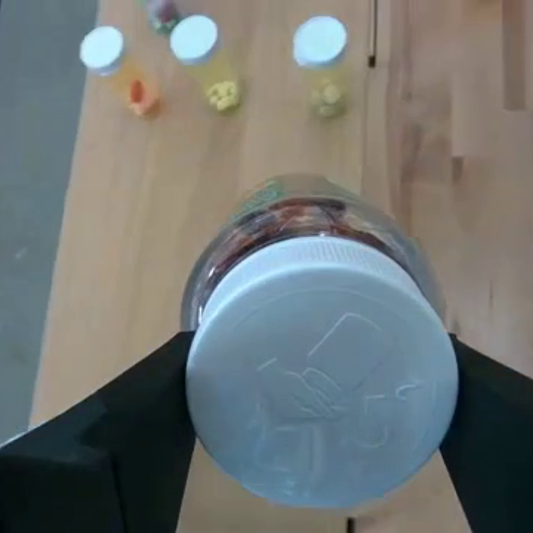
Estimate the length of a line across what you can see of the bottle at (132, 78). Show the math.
Real size ≈ 6.2 cm
Opposite edges: (88, 34), (157, 103)
Size in pixels = √((157 − 88)² + (103 − 34)²) = 98 px
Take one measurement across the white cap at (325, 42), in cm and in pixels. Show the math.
Real size ≈ 2.6 cm
Opposite edges: (293, 42), (347, 42)
Size in pixels = 347 − 293 = 54 px
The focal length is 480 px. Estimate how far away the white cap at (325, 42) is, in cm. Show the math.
Distance = focal length × real size ÷ size in pixels = 480 × 2.6 ÷ 54 = 23.1 cm
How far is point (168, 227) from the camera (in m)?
0.302
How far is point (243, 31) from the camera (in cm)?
31.9
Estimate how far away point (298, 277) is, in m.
0.079
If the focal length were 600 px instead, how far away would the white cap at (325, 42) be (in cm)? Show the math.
Distance = focal length × real size ÷ size in pixels = 600 × 2.6 ÷ 54 = 28.9 cm
